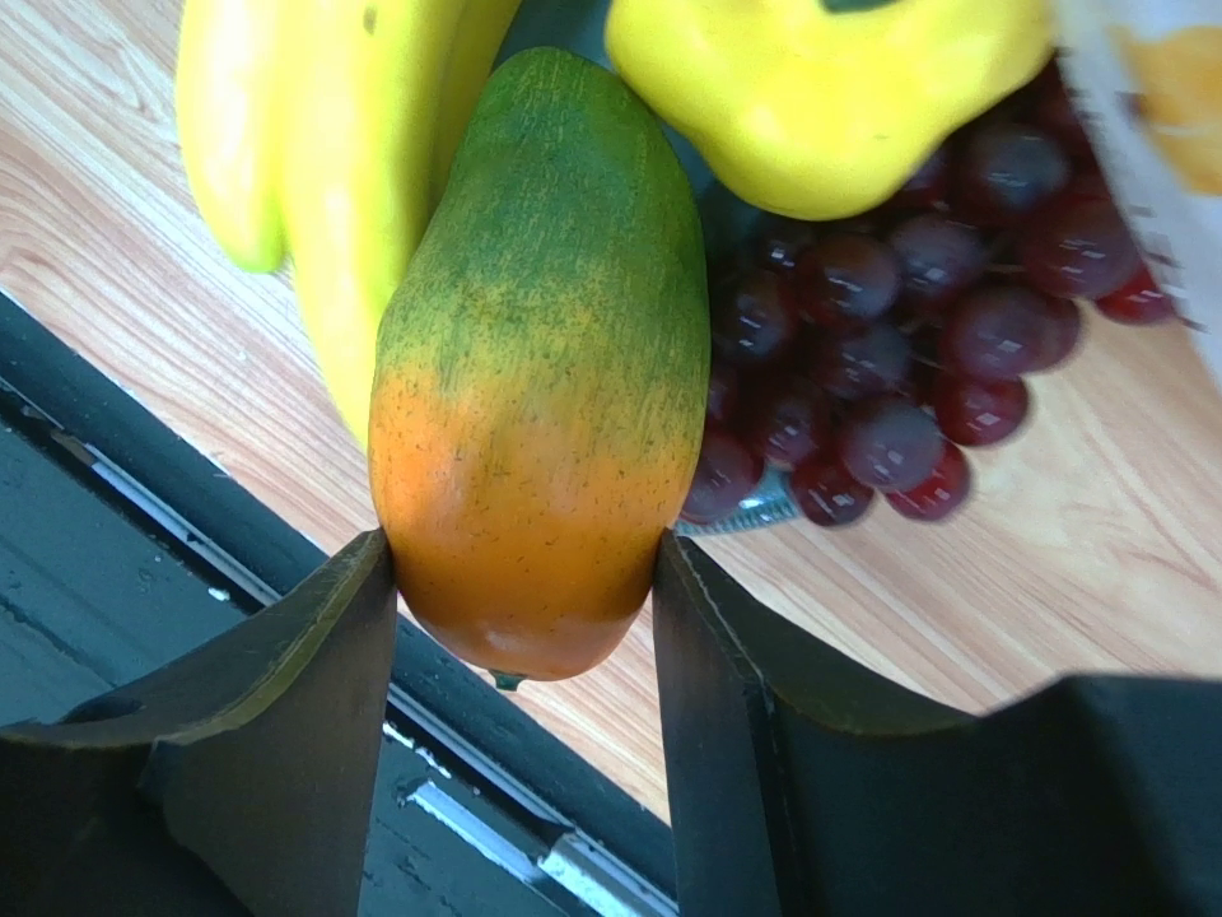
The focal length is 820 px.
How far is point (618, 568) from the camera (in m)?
0.13
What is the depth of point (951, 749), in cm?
4.2
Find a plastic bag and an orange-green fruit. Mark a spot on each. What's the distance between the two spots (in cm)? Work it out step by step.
Plastic bag: at (1206, 78), depth ≈ 10.1 cm
Orange-green fruit: at (544, 339), depth ≈ 12.4 cm
Gap in the image plane ≈ 8.6 cm
Depth gap = 12.4 - 10.1 = 2.3 cm
Total distance = sqrt(gap in the image plane^2 + depth gap^2) = sqrt(8.6^2 + 2.3^2) = 8.9 cm
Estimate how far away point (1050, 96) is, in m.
0.17
